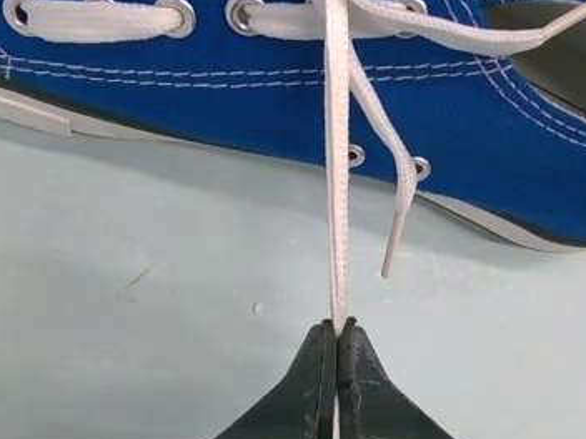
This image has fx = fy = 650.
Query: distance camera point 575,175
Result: 6.1 in
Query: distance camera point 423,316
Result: 8.2 in
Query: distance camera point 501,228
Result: 7.5 in
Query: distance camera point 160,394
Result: 7.8 in
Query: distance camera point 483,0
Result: 5.8 in
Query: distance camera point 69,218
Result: 7.7 in
